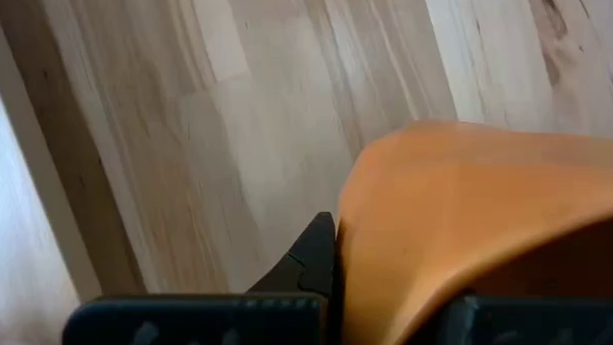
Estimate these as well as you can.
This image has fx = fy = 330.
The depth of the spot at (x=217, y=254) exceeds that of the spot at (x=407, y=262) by 11 centimetres.
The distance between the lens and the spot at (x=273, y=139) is 16 centimetres.
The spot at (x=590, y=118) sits 15 centimetres from the camera.
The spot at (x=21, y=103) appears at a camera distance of 13 centimetres.
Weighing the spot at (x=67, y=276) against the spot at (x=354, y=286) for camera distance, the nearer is the spot at (x=354, y=286).
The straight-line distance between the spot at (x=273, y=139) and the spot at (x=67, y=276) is 10 centimetres.
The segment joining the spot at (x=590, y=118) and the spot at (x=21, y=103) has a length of 24 centimetres.
